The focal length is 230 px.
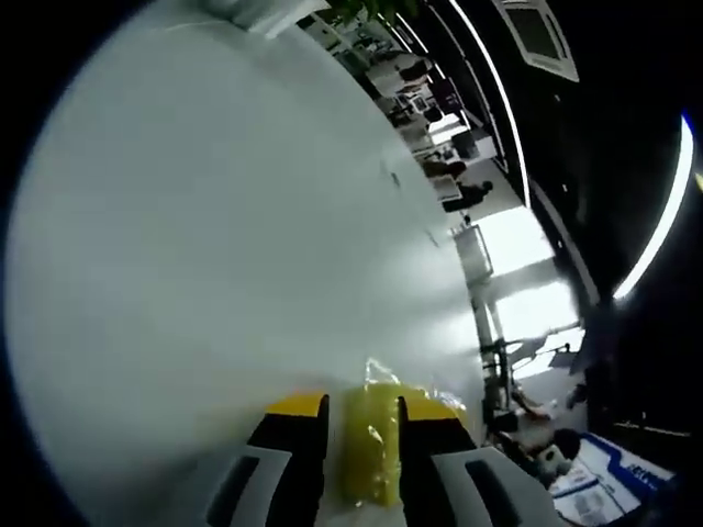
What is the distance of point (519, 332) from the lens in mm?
3833

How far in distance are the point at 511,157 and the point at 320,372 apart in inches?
252.94

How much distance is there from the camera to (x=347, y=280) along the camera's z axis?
203mm

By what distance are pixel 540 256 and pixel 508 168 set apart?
2593mm

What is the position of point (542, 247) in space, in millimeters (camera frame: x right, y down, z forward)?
(3960, -883, 4004)

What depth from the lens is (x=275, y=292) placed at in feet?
0.440

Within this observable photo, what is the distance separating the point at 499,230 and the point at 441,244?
5.159 meters

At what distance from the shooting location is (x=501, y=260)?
4502 millimetres

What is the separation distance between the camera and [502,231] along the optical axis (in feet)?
15.285

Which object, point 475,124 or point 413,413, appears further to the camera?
point 475,124

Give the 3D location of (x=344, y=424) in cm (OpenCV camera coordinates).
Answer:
(-1.4, 9.7, 14.4)

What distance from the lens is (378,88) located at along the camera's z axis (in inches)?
68.31

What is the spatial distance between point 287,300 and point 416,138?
8.918 ft

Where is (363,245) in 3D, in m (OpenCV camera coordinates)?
(-0.001, -0.045, 0.248)

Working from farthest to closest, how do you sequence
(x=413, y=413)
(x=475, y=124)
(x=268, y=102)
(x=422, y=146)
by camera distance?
(x=475, y=124) > (x=422, y=146) > (x=268, y=102) > (x=413, y=413)

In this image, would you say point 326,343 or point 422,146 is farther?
point 422,146

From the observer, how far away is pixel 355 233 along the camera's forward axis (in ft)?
0.793

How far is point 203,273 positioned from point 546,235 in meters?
5.861

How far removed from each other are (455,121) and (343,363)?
7260 millimetres

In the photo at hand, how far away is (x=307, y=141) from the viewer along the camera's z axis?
215 mm

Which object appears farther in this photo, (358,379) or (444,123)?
(444,123)

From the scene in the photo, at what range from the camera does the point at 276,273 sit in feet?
0.455

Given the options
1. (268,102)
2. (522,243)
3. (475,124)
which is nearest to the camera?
(268,102)
